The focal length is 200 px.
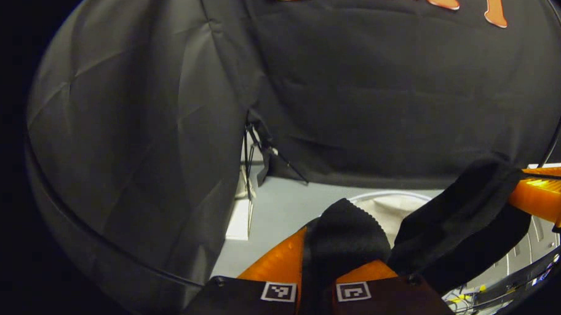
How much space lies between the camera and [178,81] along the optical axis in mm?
620

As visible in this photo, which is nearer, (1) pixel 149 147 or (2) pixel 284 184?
(1) pixel 149 147

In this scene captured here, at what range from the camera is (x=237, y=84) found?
32.40 inches

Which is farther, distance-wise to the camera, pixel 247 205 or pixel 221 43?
pixel 247 205

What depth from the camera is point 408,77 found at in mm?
574

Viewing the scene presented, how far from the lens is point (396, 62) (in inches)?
21.70

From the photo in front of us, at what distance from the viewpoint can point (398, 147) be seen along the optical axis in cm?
82.0

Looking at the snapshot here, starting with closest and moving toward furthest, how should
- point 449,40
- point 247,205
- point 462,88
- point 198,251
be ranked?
1. point 449,40
2. point 462,88
3. point 198,251
4. point 247,205

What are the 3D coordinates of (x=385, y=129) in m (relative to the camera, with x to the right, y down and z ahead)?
(0.467, -0.136, 0.777)

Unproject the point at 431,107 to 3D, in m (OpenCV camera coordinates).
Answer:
(0.629, -0.235, 0.622)

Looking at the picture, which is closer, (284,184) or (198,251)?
(198,251)

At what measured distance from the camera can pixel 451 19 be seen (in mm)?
316

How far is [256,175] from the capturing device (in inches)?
43.59

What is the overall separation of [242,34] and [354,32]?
0.464 metres

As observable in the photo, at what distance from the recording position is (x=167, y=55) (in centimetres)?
53.8

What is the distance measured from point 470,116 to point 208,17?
129.8 cm

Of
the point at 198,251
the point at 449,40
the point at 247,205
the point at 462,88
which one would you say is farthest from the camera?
the point at 247,205

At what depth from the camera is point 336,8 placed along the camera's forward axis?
0.475 m

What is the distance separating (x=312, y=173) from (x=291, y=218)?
301mm

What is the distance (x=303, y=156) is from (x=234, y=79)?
553 millimetres

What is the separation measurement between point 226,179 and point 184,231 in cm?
35.4

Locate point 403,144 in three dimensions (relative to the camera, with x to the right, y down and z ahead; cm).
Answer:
(58.0, -6.2, 80.4)

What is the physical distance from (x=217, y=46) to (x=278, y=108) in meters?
0.440
